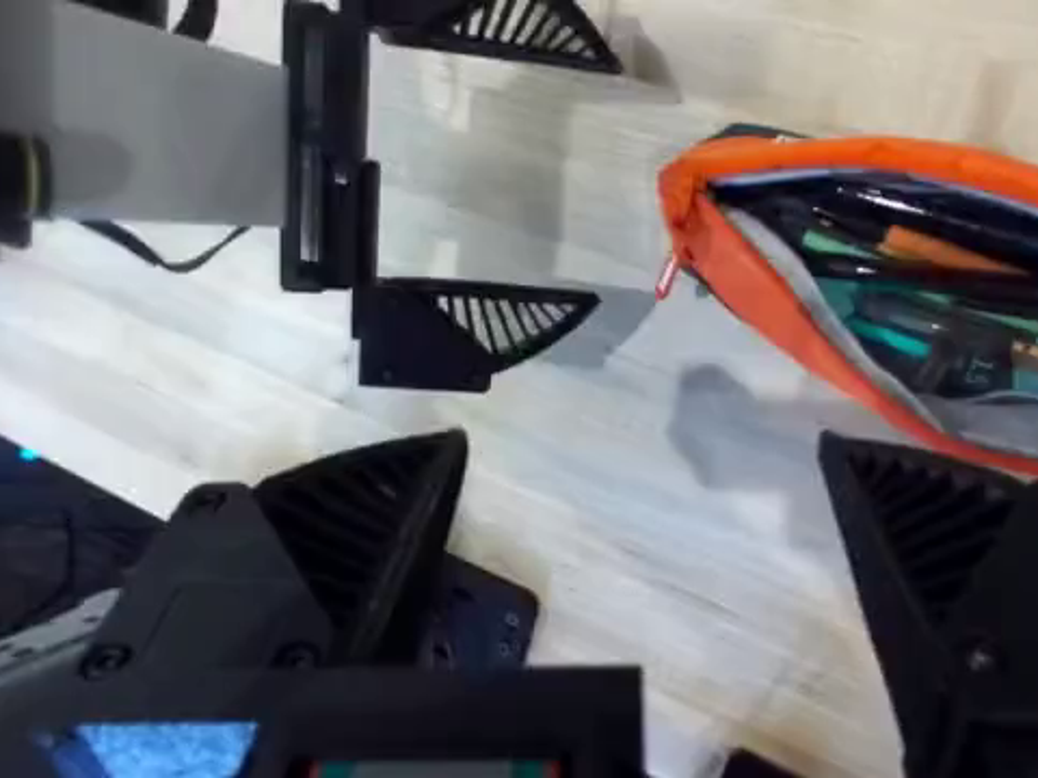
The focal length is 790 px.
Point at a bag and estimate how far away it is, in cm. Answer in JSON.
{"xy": [946, 282], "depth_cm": 33.1}
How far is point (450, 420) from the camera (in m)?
0.464
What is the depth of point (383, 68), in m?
0.455
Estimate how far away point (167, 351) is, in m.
0.531
